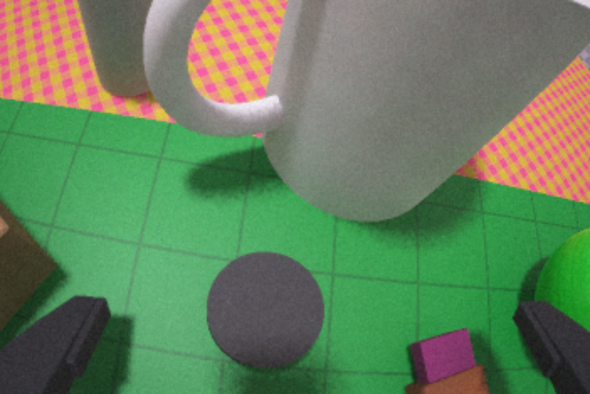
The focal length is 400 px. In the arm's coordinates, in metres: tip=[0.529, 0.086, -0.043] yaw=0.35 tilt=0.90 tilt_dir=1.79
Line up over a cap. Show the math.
Cap: pixel (264, 310)
Going straight down, the gripper lands at: (308, 324)
Error right in the picture ≈ -0.012 m
Error up in the picture ≈ 0.003 m
Picture right, in the arm's axes = (cos(yaw), sin(yaw)) = (cos(0.35), sin(0.35)) = (0.939, 0.343)
Picture up, in the arm's axes = (-sin(yaw), cos(yaw)) = (-0.343, 0.939)
Move = error right · picture right + error up · picture up = -0.012 · (0.939, 0.343) + 0.003 · (-0.343, 0.939) = (-0.012, -0.001) m
Goal = tip + move = (0.529, 0.086) + (-0.012, -0.001) = (0.517, 0.085) m
Length of the move = √((-0.012)² + (-0.001)²) = 0.012 m
Lined up before the move (within 0.02 m)? 0.012 < 0.02, so yes
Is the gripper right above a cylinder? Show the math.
Cylinder: pixel (116, 2)
Going straight down, the gripper lands at: (308, 324)
Error right in the picture ≈ -0.063 m
Error up in the picture ≈ 0.078 m
Picture right, in the arm's axes = (cos(yaw), sin(yaw)) = (cos(0.35), sin(0.35)) = (0.939, 0.343)
Picture up, in the arm's axes = (-sin(yaw), cos(yaw)) = (-0.343, 0.939)
Move = error right · picture right + error up · picture up = -0.063 · (0.939, 0.343) + 0.078 · (-0.343, 0.939) = (-0.086, 0.052) m
Goal = tip + move = (0.529, 0.086) + (-0.086, 0.052) = (0.443, 0.138) m
Length of the move = √((-0.086)² + 0.052²) = 0.100 m
Lined up (within 0.02 m)? 0.100 ≥ 0.02, so no
